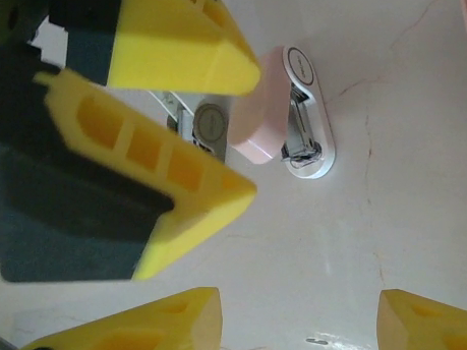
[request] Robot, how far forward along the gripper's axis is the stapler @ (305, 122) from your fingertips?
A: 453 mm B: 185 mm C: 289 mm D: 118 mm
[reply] D
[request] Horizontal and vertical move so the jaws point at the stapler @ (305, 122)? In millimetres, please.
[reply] 3 mm right / 1 mm up.
